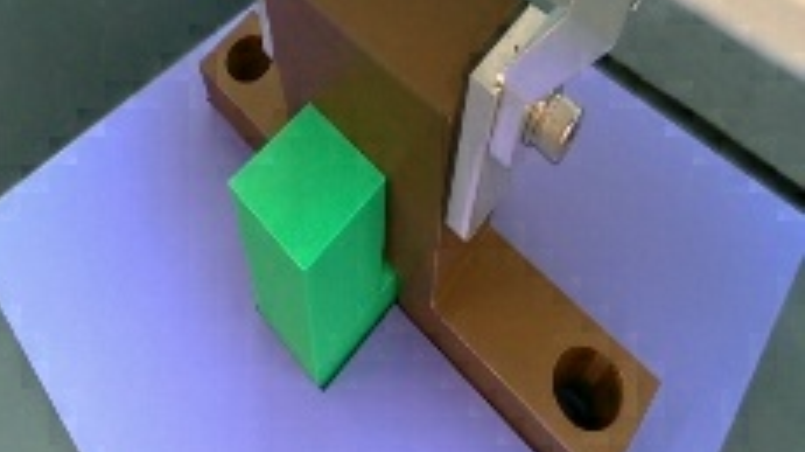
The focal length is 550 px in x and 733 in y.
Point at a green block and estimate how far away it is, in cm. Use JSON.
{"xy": [309, 222], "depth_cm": 14.0}
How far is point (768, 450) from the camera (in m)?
0.221
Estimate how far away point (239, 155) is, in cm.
22.0
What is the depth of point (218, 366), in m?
0.178
